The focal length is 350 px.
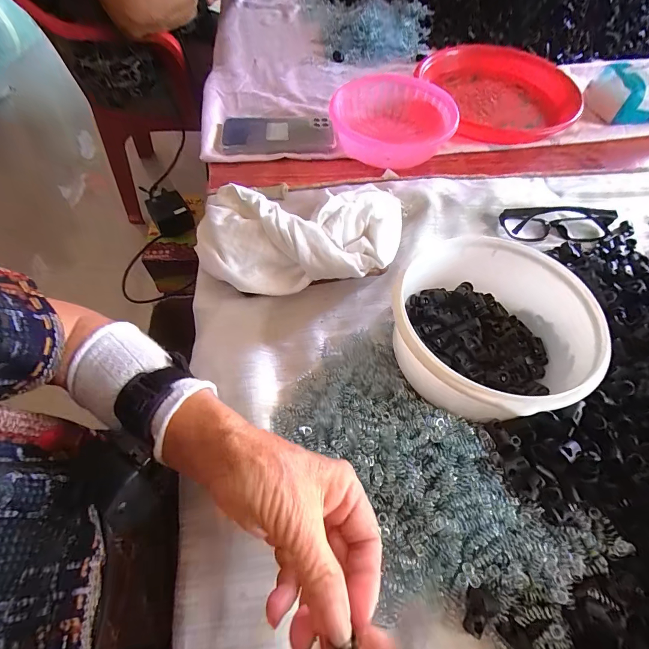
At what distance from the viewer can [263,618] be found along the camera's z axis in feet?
0.783

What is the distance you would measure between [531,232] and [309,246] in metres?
0.285

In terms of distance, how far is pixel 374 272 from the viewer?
0.396 meters

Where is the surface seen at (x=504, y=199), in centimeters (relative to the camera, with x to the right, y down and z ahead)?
(23.0, -16.0, 45.3)

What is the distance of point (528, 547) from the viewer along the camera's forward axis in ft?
0.796

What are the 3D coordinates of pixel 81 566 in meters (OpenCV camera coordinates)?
(-0.173, 0.172, 0.252)

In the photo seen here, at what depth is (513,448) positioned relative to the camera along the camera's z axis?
268mm

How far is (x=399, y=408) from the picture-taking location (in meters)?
0.299

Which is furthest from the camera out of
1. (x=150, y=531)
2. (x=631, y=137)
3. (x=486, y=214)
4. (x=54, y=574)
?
(x=631, y=137)

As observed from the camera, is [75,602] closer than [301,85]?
Yes

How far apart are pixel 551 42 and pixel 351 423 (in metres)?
0.842

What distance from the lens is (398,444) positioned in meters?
0.279

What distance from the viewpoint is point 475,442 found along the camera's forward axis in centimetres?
27.4

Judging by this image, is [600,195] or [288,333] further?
[600,195]

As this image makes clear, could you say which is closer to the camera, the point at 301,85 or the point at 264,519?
the point at 264,519

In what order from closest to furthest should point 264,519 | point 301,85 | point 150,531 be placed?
point 264,519 < point 150,531 < point 301,85

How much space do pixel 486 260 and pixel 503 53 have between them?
0.644m

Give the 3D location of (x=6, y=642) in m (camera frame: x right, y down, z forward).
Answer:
(-0.181, 0.181, 0.201)

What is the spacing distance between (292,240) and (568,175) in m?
0.434

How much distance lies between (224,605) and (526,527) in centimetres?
21.6

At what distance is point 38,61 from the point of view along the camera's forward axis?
671 millimetres

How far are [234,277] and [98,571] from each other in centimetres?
26.1

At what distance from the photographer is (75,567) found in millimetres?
247
